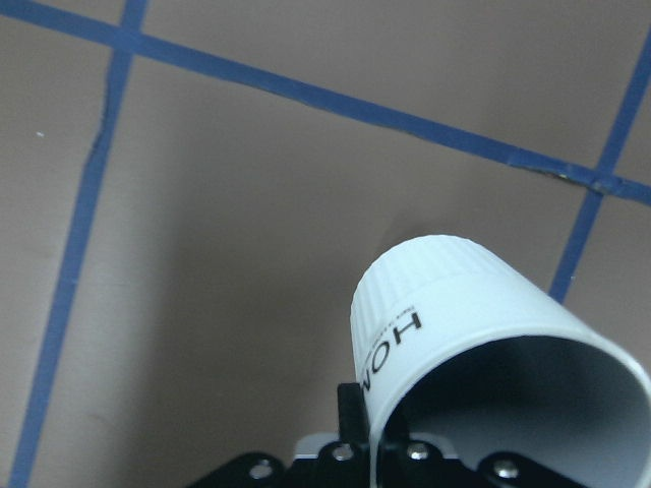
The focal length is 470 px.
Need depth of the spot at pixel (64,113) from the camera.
~8.7 inches
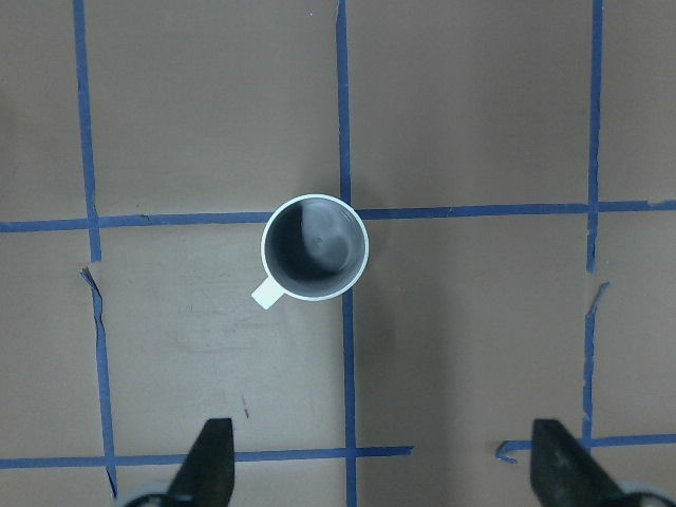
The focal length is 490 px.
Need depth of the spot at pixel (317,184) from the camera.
~18.4 inches
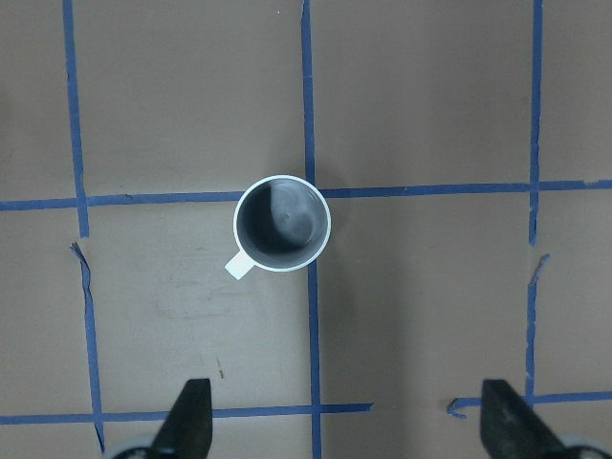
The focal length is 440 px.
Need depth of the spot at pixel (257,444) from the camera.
~19.5 inches
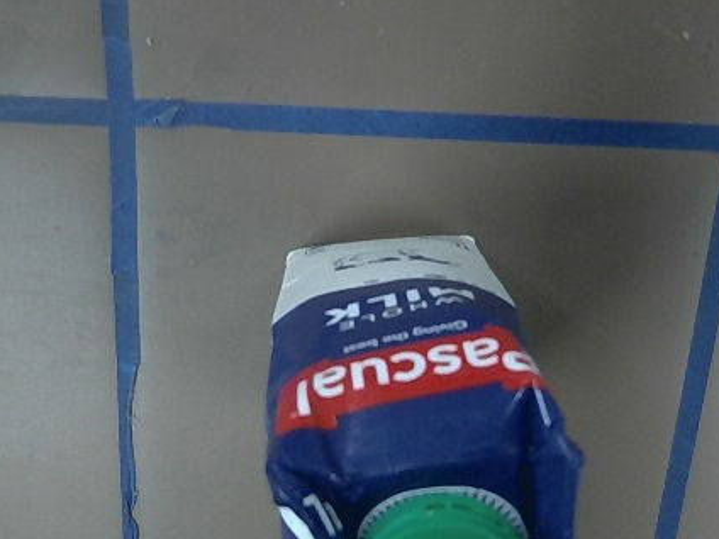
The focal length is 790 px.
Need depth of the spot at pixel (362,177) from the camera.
~12.2 inches
